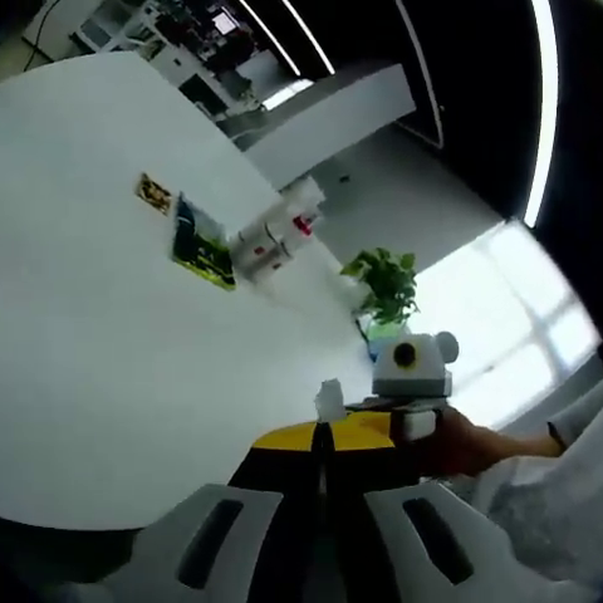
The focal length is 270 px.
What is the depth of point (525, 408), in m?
1.668
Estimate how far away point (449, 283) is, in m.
2.368
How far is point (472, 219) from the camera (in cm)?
246.7
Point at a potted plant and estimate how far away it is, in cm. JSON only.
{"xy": [386, 273], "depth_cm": 112.9}
